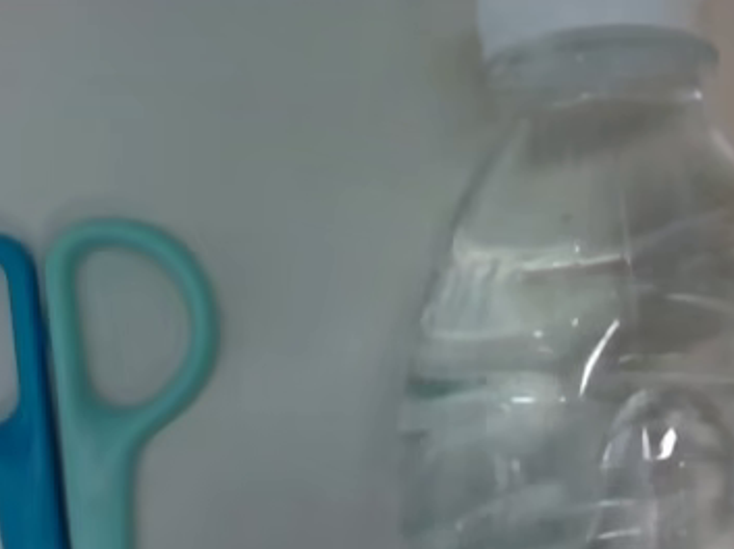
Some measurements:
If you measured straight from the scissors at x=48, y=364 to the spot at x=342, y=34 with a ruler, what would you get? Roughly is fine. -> The scissors at x=48, y=364 and the spot at x=342, y=34 sit about 0.07 meters from each other.
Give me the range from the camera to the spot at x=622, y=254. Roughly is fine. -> The spot at x=622, y=254 is at a depth of 0.18 meters.
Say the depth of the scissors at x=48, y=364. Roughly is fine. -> Relative to the camera, the scissors at x=48, y=364 sit at a depth of 0.19 meters.
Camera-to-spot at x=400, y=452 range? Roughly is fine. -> In this image, the depth of the spot at x=400, y=452 is roughly 0.20 meters.
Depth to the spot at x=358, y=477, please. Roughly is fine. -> From where the picture was taken, the spot at x=358, y=477 is about 0.20 meters away.
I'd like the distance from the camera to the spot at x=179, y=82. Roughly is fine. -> The depth at the spot at x=179, y=82 is 0.20 meters.
